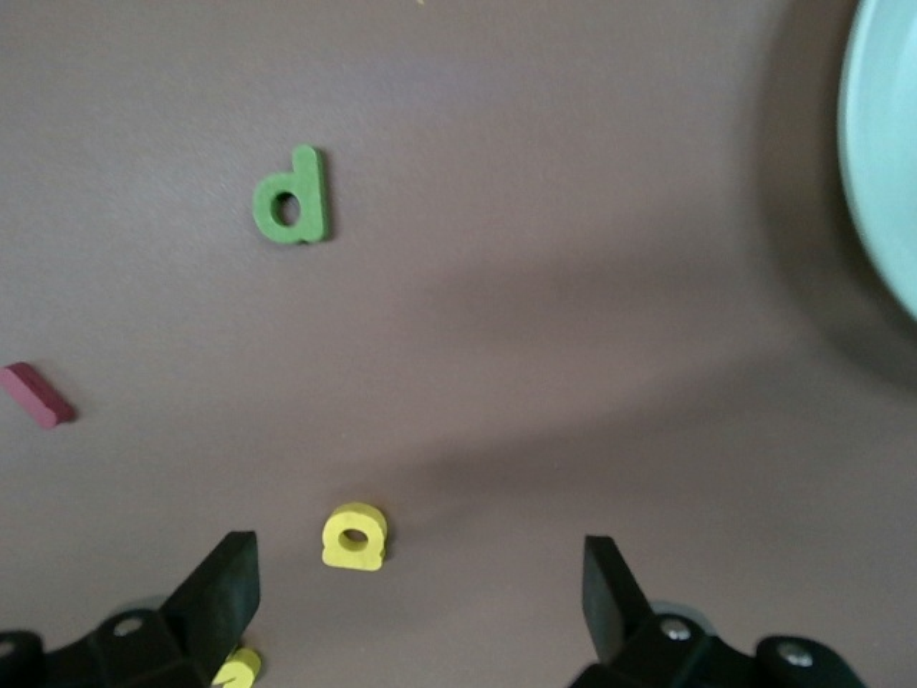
What's the remaining forward stroke to the blue plate seen at [877, 132]?
Answer: Something like 2.5 cm.
Should the TCP slide left or right to align with the blue plate seen at [877, 132]?
Answer: That's right.
What vertical correction in the tool frame aligns the tool tip with the blue plate seen at [877, 132]?
Answer: Should be 12.6 cm up.
